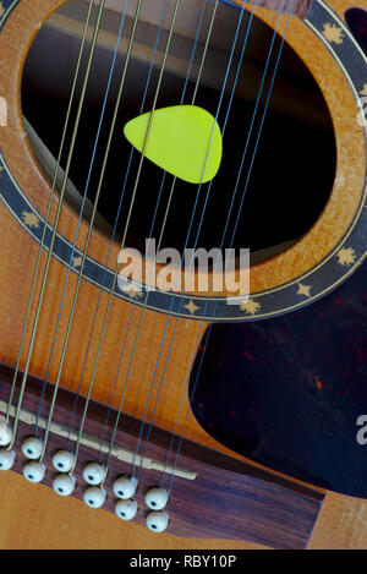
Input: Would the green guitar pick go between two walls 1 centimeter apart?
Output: nope
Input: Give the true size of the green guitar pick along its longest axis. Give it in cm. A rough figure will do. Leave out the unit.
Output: 3
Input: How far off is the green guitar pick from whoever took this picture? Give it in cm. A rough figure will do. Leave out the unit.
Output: 34
